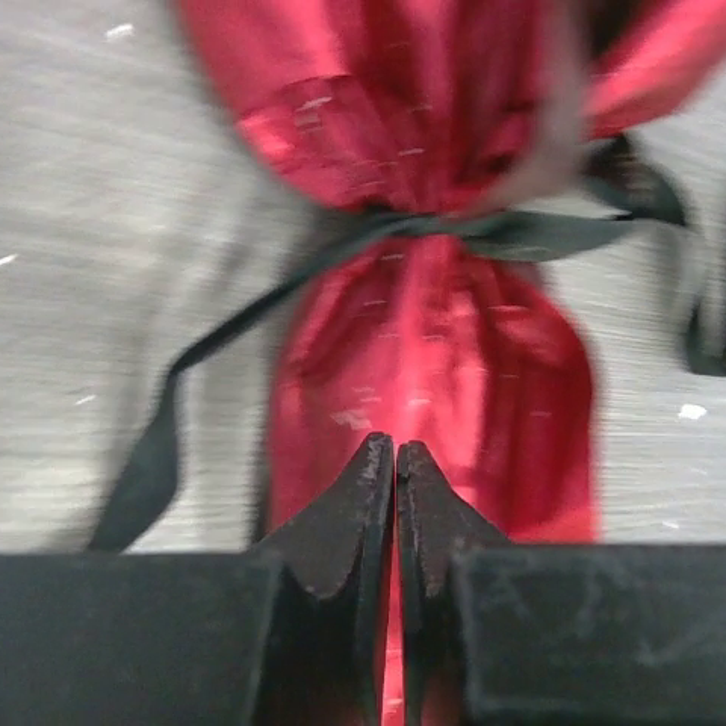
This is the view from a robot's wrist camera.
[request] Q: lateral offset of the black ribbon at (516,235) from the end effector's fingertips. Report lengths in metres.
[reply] Approximately 0.035 m right.
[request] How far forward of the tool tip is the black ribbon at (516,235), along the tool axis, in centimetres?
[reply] 6.7 cm along the approach axis.
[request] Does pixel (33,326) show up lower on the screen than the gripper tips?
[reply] No.
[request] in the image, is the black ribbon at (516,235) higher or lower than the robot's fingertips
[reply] In the image, the black ribbon at (516,235) appears higher than the robot's fingertips.
